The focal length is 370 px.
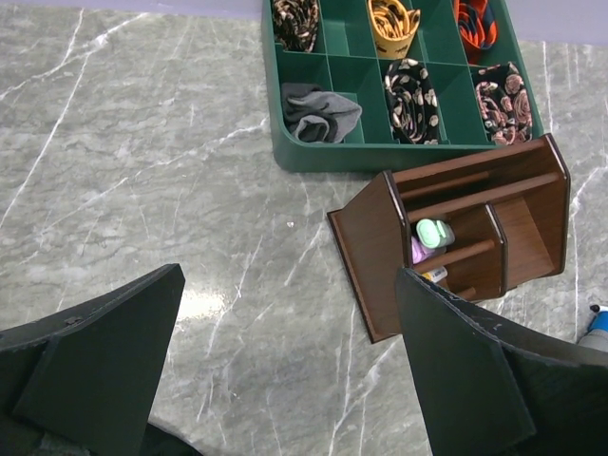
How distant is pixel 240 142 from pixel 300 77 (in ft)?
0.327

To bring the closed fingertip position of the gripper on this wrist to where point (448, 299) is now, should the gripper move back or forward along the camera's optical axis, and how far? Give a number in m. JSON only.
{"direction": "back", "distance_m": 0.044}

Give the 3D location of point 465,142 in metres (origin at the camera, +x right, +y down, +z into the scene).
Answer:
(0.198, -0.106, 0.450)

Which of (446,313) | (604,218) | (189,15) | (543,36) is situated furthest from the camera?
(543,36)

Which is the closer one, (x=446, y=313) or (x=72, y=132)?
(x=446, y=313)

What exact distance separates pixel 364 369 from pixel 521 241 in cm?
20.4

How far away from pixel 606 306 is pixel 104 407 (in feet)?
1.944

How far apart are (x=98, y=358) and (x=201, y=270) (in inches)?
11.44

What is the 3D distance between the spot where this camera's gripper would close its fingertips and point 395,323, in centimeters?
21.4

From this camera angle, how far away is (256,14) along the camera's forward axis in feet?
1.545

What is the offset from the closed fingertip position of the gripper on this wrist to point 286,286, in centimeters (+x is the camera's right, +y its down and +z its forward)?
(-1.1, 4.1, 24.1)

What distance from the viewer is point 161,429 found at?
0.327 meters

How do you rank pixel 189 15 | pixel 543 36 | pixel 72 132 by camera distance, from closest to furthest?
1. pixel 72 132
2. pixel 189 15
3. pixel 543 36

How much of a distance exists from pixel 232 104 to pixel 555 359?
1.392 feet

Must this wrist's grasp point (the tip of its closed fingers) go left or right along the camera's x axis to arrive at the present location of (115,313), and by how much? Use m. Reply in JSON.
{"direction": "left", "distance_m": 0.043}

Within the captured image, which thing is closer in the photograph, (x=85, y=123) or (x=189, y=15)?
(x=85, y=123)

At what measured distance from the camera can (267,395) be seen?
358mm

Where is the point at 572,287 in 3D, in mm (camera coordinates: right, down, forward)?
(348, 74, 475)

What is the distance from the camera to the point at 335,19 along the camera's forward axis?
48.9cm

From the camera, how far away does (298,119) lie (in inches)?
14.03

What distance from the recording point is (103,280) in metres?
0.351

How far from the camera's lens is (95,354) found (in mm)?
88

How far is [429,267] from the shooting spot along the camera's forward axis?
315 mm

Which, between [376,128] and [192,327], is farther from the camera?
[376,128]

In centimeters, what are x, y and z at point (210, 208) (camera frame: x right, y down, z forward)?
(-9.8, -2.3, 39.3)

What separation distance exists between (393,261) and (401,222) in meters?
0.040

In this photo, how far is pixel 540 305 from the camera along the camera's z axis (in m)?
0.457
